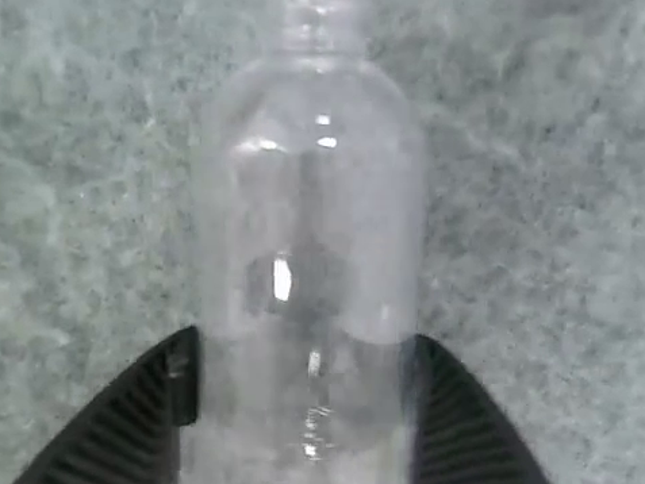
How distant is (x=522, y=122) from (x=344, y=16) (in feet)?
0.156

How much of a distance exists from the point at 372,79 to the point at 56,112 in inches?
2.59

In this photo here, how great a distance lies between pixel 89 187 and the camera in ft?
0.420

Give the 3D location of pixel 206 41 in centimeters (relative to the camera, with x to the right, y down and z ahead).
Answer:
(-2.4, -4.1, 12.6)

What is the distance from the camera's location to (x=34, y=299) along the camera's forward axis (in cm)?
13.1

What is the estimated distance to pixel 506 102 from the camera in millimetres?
140

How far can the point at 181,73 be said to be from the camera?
0.416 ft

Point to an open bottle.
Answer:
(308, 200)

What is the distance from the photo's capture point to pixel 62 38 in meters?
0.121

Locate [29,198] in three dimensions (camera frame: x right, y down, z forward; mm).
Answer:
(-62, -9, 126)

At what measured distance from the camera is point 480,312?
0.151 meters

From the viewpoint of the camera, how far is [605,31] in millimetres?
141

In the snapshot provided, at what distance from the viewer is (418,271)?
140 millimetres

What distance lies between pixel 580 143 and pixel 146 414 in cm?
11.3

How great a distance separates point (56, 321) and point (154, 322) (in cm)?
2.1
